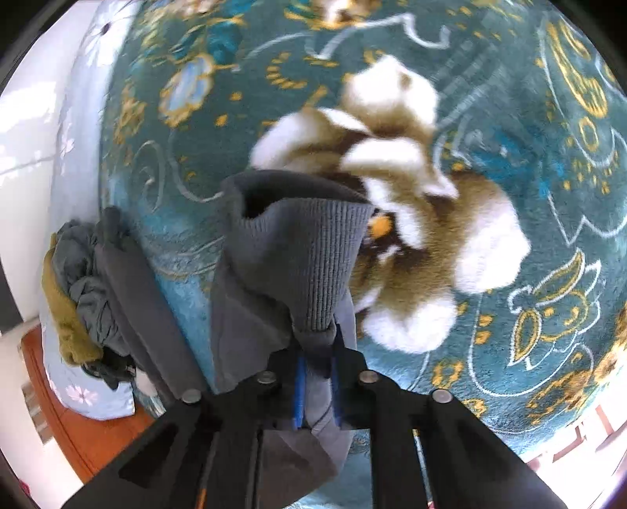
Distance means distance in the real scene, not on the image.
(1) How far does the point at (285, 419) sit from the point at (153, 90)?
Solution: roughly 32.0 centimetres
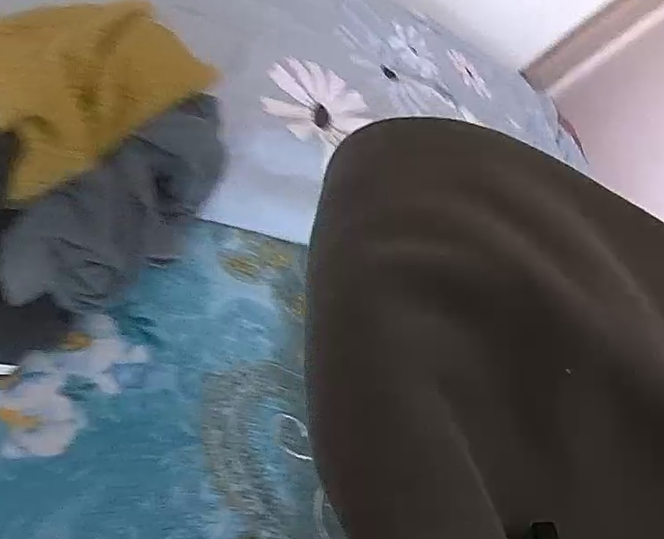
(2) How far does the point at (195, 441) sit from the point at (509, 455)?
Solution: roughly 41.1 centimetres
